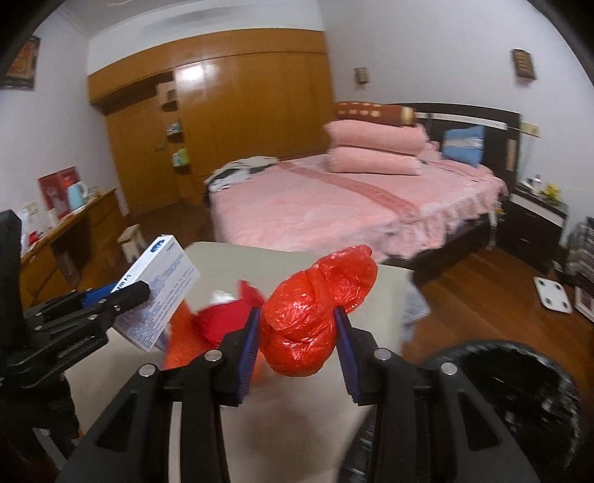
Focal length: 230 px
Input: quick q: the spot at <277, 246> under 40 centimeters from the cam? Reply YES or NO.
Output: NO
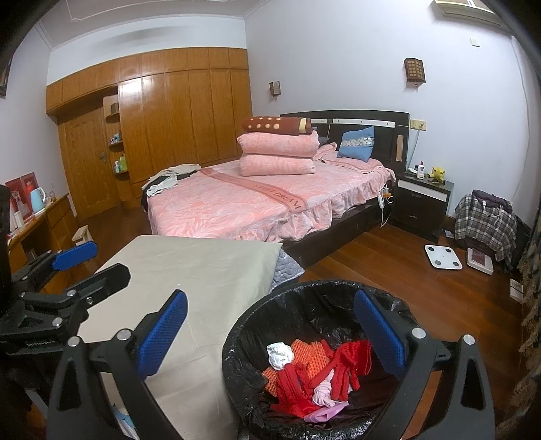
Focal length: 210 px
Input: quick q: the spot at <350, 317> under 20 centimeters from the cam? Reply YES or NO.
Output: NO
